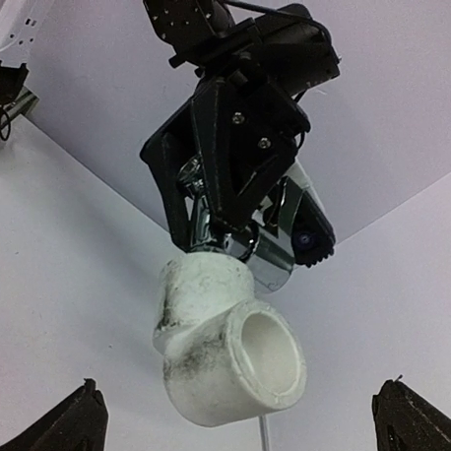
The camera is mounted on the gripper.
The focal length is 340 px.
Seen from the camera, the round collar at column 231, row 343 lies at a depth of 3.2 inches.
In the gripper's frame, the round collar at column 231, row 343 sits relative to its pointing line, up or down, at 1.1 inches up.
